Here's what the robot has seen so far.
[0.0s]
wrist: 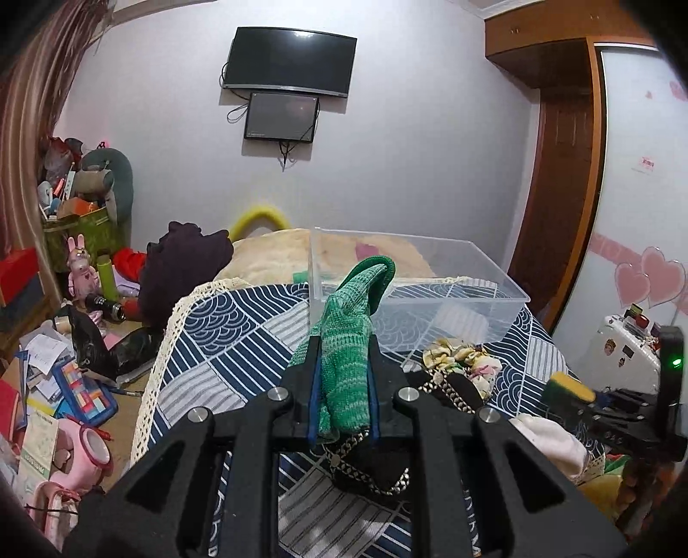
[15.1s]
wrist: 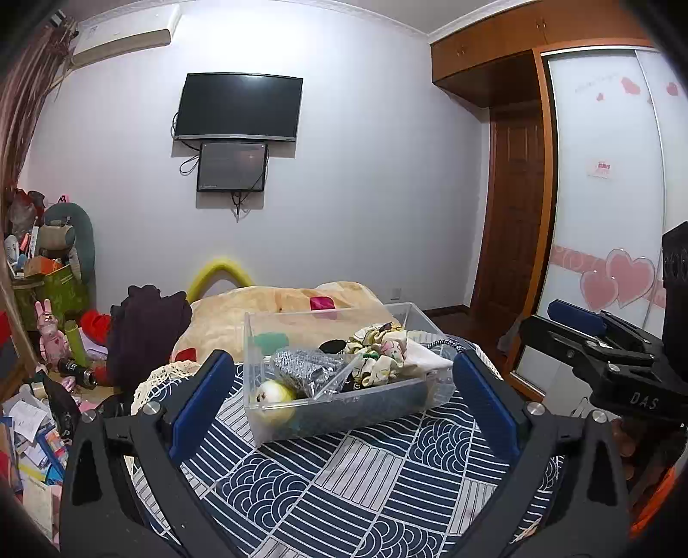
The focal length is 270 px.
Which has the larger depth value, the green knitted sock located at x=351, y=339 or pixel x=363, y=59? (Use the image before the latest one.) pixel x=363, y=59
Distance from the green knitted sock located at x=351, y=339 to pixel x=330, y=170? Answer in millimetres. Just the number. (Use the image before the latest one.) 1569
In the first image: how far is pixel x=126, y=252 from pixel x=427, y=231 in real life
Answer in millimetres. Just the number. 1865
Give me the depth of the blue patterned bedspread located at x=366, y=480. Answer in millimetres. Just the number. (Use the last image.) 210
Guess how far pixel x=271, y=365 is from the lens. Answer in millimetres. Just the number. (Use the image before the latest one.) 241
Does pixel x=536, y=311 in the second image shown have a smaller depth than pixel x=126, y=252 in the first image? No.
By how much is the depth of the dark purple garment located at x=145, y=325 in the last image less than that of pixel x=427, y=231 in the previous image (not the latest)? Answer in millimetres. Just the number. 1285
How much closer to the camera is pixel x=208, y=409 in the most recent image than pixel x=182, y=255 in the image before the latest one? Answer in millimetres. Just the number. 567
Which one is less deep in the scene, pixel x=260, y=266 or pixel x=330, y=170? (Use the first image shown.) pixel x=260, y=266
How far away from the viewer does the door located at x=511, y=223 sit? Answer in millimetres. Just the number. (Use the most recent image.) 1870
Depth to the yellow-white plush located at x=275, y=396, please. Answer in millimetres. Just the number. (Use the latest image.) 232
